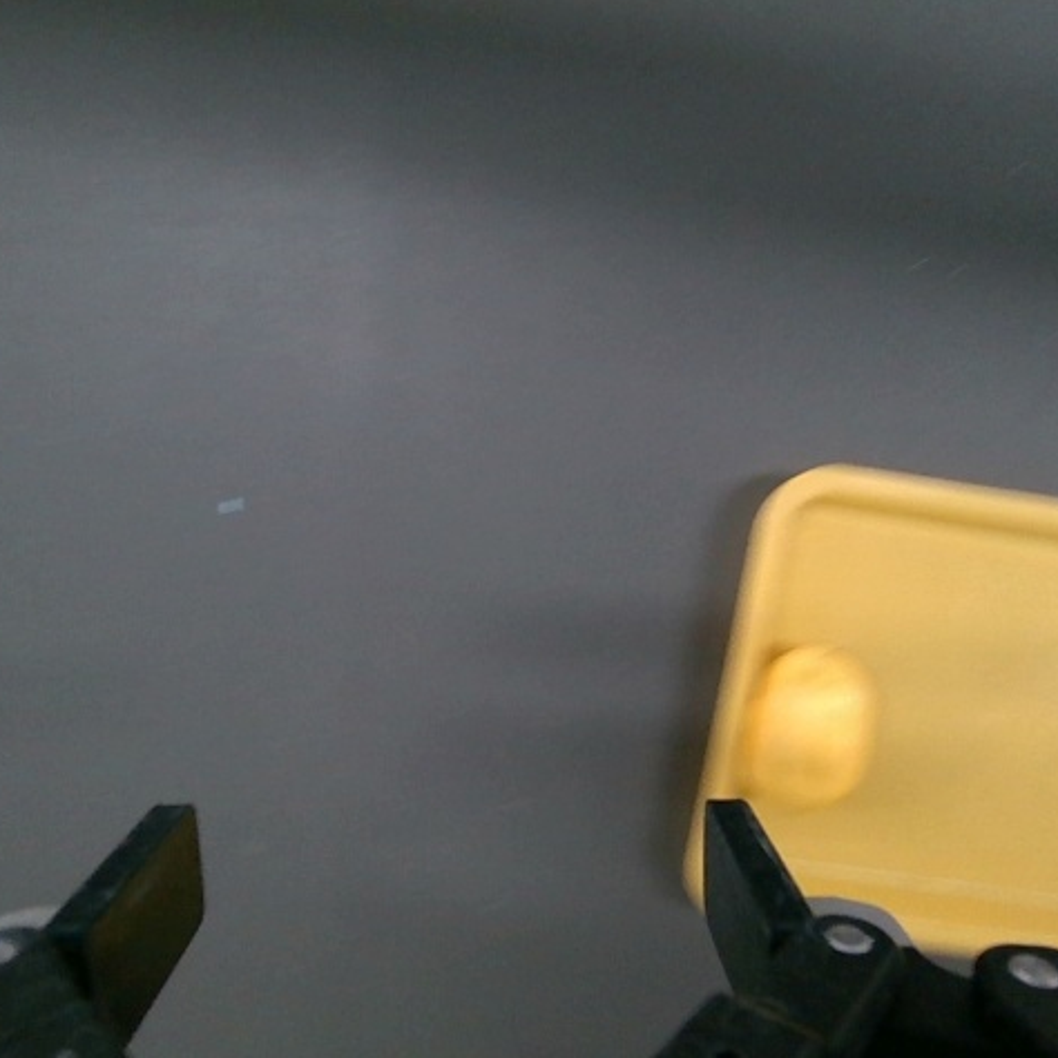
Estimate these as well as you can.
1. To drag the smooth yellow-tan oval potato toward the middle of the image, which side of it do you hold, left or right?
Left
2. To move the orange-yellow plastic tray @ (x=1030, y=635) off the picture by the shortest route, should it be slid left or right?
Right
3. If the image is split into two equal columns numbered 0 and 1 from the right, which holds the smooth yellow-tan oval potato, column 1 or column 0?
Column 0
